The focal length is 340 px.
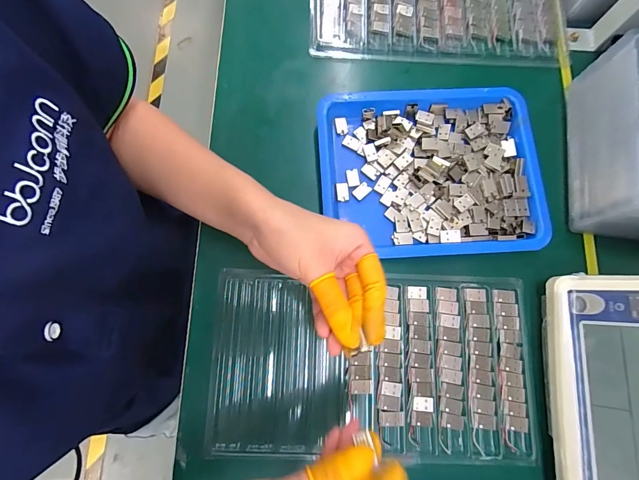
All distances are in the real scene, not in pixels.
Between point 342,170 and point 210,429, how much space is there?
27.3cm

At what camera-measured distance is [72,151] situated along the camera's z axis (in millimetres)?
211

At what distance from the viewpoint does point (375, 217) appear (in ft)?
1.137

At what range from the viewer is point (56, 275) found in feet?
0.644

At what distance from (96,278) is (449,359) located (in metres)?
0.293

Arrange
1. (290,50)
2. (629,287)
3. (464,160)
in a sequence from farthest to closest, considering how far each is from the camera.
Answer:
(290,50)
(464,160)
(629,287)

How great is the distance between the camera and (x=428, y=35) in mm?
393

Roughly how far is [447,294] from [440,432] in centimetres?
12.2

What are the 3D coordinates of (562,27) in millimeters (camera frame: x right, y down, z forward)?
(282, -246, 399)

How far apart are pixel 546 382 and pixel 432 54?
35.6 cm

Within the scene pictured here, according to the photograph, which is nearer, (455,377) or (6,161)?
(6,161)

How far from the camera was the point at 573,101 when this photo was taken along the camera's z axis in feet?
1.219

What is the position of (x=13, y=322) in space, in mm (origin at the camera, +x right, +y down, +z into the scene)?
(-155, 42, 174)

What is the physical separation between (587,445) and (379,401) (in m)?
0.168

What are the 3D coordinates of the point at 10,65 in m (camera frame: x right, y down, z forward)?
(-0.158, -0.089, 0.176)

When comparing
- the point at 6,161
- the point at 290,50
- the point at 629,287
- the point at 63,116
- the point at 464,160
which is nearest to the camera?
the point at 6,161

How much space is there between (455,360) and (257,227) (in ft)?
0.717

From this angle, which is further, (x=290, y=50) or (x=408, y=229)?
(x=290, y=50)

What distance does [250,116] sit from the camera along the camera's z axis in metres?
0.371

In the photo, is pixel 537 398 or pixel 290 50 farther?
pixel 290 50

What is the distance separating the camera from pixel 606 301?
0.289 m

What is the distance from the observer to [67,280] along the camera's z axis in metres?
0.203

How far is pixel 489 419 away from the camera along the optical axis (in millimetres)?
308
